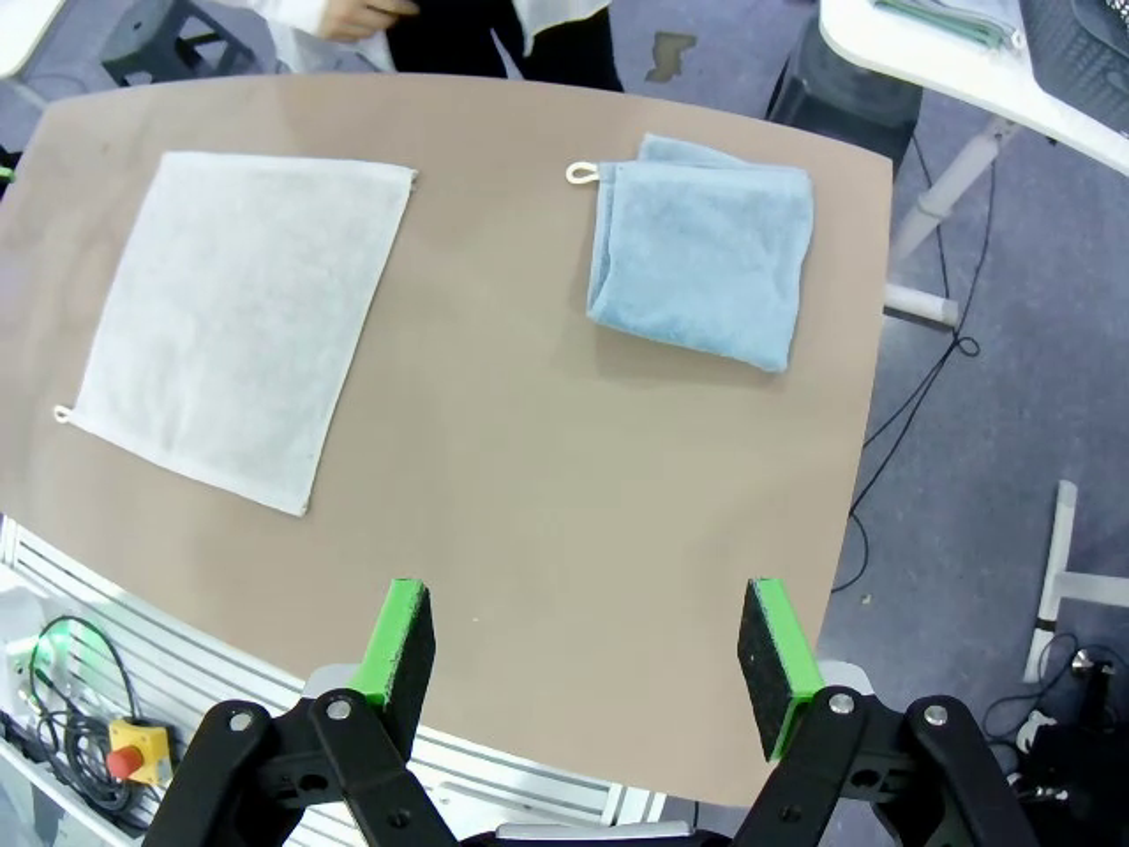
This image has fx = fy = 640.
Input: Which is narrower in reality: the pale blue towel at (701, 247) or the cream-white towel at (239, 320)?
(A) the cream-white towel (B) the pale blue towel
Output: B
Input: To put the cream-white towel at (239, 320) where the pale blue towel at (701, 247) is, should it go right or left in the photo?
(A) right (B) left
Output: A
